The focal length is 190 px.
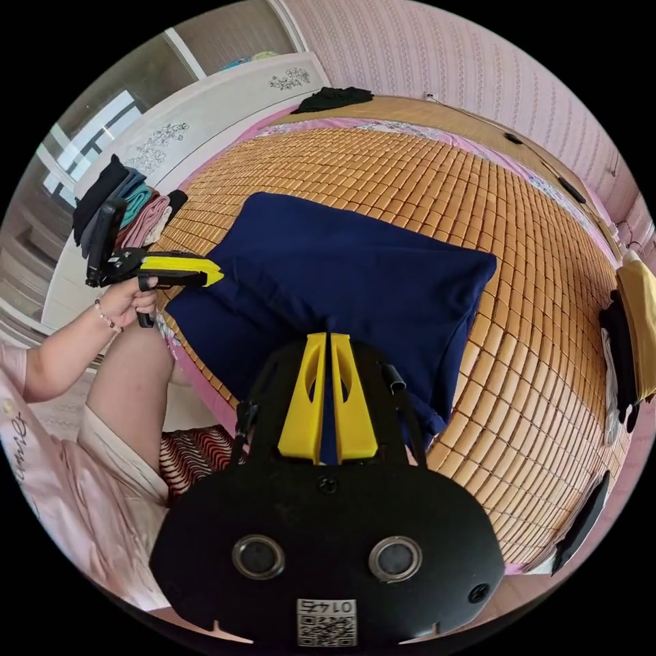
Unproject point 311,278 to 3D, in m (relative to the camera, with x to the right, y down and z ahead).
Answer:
(-0.019, -0.061, 0.200)

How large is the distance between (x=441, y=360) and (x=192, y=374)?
0.296 meters

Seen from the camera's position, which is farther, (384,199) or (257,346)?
(384,199)

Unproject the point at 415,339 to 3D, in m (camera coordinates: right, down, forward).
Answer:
(0.075, 0.003, 0.156)

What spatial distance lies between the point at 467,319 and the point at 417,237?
0.112 metres

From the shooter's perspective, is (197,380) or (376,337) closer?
(376,337)

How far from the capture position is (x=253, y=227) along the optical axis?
0.246 meters

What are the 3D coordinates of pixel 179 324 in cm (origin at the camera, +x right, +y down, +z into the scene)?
(-22.2, -1.6, 23.4)

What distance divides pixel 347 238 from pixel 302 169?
0.260m

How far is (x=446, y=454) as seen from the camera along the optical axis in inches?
5.27

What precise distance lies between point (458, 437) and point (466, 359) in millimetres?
73

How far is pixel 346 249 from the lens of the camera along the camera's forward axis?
0.203m

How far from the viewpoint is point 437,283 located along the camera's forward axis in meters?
0.162

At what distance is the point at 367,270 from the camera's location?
18.8 cm

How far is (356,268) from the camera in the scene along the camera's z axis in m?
0.192

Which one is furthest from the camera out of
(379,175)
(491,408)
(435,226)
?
(379,175)

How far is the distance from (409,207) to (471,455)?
1.012 ft

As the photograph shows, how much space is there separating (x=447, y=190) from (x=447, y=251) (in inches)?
6.46

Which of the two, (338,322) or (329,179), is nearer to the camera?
(338,322)

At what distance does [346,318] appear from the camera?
17.8 centimetres

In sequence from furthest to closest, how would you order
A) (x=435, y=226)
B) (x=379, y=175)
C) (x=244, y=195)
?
(x=244, y=195)
(x=379, y=175)
(x=435, y=226)

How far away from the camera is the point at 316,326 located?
181 mm

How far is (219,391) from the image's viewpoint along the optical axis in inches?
7.77
